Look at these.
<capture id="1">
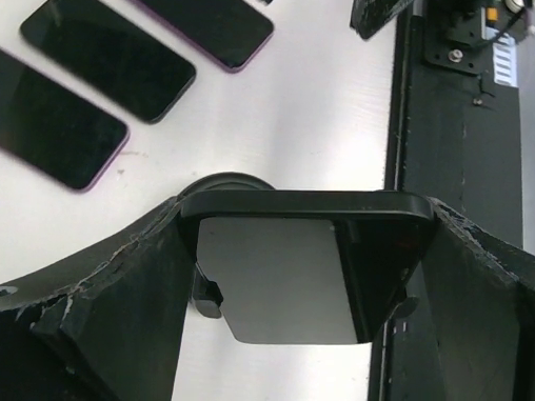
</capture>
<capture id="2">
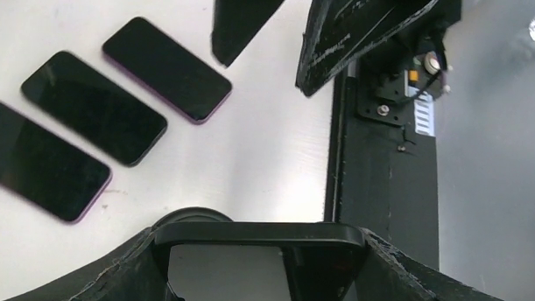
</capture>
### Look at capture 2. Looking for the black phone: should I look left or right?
Left.

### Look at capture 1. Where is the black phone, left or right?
Left.

